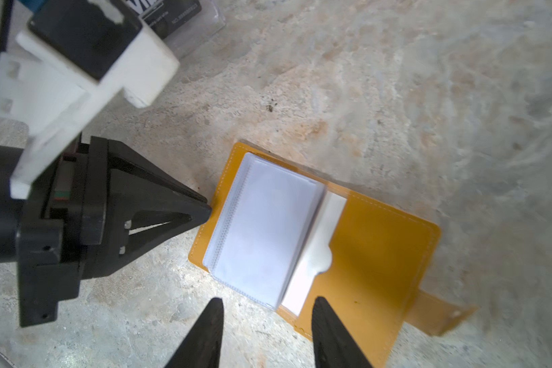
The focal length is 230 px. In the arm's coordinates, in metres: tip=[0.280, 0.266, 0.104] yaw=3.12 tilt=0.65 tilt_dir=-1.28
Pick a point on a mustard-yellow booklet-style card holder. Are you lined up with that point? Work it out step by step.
Mustard-yellow booklet-style card holder: at (379, 243)
Spot straight below the gripper: (286, 269)
Error right in the image ≈ 0.066 m
Error up in the image ≈ 0.019 m
Image right, in the arm's axes = (cos(yaw), sin(yaw)) = (cos(3.12), sin(3.12)) = (-1.000, 0.022)
Image up, in the arm's axes = (-sin(yaw), cos(yaw)) = (-0.022, -1.000)
Move = error right × image right + error up × image up = 0.066 × (-1.000, 0.022) + 0.019 × (-0.022, -1.000) = (-0.066, -0.018) m
Goal = tip + move = (0.280, 0.266) + (-0.066, -0.018) = (0.214, 0.248) m
Length of the move = √((-0.066)² + (-0.018)²) = 0.068 m
Lined up (within 0.02 m)? 0.068 ≥ 0.02, so no
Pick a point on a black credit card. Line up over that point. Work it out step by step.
Black credit card: at (168, 0)
Spot straight below the gripper: (286, 269)
Error right in the image ≈ -0.097 m
Error up in the image ≈ 0.214 m
Image right, in the arm's axes = (cos(yaw), sin(yaw)) = (cos(3.12), sin(3.12)) = (-1.000, 0.022)
Image up, in the arm's axes = (-sin(yaw), cos(yaw)) = (-0.022, -1.000)
Move = error right × image right + error up × image up = -0.097 × (-1.000, 0.022) + 0.214 × (-0.022, -1.000) = (0.092, -0.216) m
Goal = tip + move = (0.280, 0.266) + (0.092, -0.216) = (0.372, 0.050) m
Length of the move = √(0.092² + (-0.216)²) = 0.235 m
Lined up before moving (within 0.02 m)? 0.235 ≥ 0.02, so no
